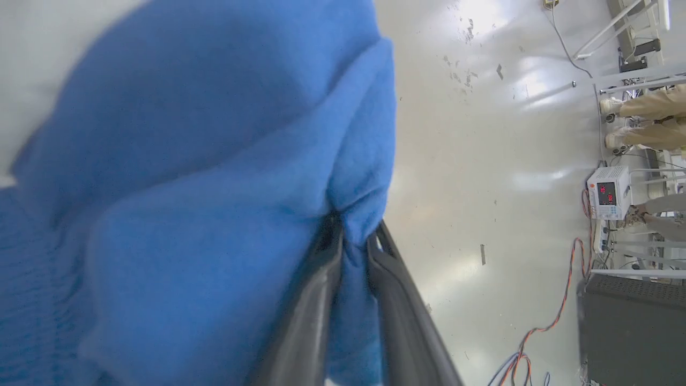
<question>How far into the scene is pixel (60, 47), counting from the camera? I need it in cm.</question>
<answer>9.7</answer>
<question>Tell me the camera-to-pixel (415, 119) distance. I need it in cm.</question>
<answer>22.9</answer>
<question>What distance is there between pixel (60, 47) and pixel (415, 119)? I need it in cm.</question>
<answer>21.8</answer>
